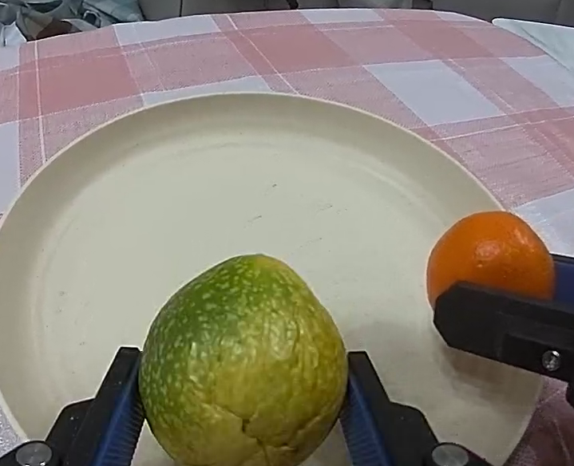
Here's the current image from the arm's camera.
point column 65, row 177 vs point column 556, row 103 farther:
point column 556, row 103
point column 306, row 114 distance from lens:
0.226 meters
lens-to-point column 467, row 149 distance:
0.265 meters
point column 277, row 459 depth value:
0.092 meters
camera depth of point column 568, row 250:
0.218 meters
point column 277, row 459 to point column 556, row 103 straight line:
0.353 meters
